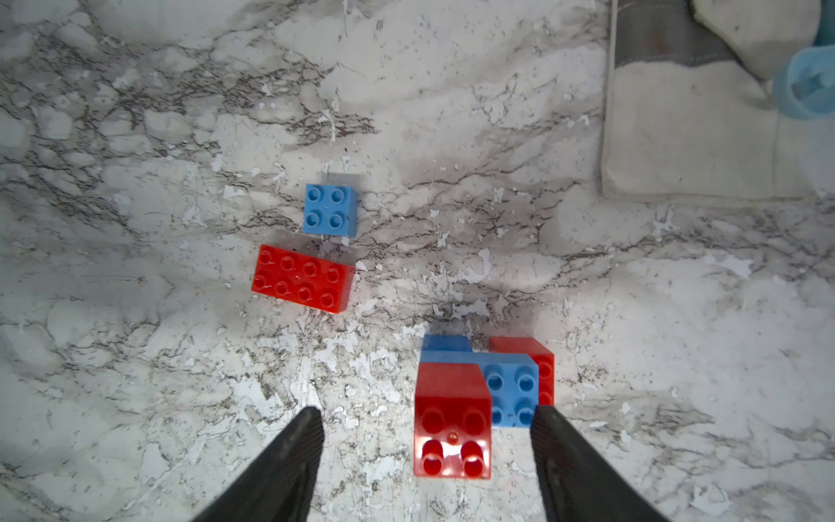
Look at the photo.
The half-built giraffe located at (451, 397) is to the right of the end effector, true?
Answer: Yes
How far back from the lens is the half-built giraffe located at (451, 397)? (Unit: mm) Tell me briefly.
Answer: Looks like 120 millimetres.
